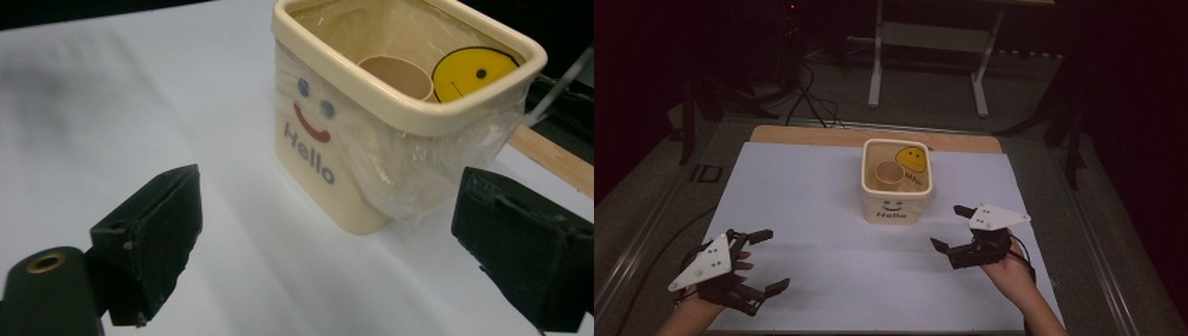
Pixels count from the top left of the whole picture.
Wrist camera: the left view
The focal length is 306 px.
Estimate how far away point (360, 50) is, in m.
0.310
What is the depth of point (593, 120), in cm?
147.0
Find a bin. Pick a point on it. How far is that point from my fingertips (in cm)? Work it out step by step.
Where the fingertips would meet: at (320, 185), depth ≈ 11.2 cm
Bin: at (393, 118), depth ≈ 16.6 cm
Forward = object depth - fingertip depth = 16.6 - 11.2 = 5.4 cm
Right of the fingertips ≈ 4.4 cm
Down from the fingertips ≈ -3.3 cm
Total distance = sqrt(forward^2 + right^2 + down^2) = sqrt(5.4^2 + 4.4^2 + (-3.3)^2) = 7.7 cm
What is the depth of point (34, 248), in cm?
23.3
